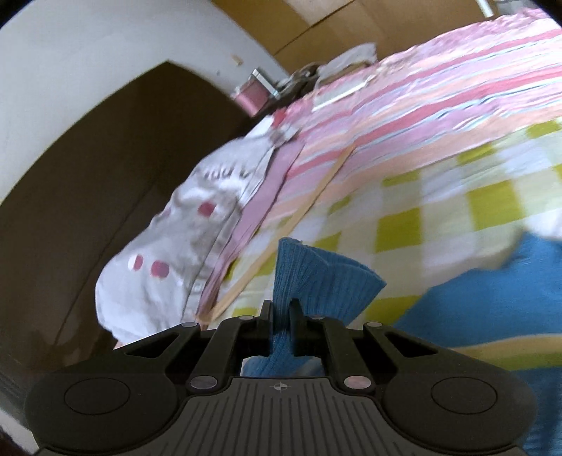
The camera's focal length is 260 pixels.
How far from the camera would you say the surface at (189, 86) is? [millimeters] Roughly is fine. Return JSON.
Answer:
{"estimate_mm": 1036}
How far from the camera would you say the surface at (199, 315) is? [millimeters] Roughly is fine. Return JSON.
Answer:
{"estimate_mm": 405}
How far from the camera would you say the surface at (322, 59) is? [millimeters] Roughly is fine. Return JSON.
Answer:
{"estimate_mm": 1666}
How far from the camera would you say the surface at (486, 158) is? [millimeters] Roughly is fine. Return JSON.
Answer:
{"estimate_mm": 233}
How far from the camera would you say the surface at (432, 306) is? [millimeters] Roughly is fine. Return JSON.
Answer:
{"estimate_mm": 181}
How far from the camera would you say the surface at (411, 197) is? [millimeters] Roughly is fine. Return JSON.
Answer:
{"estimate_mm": 290}
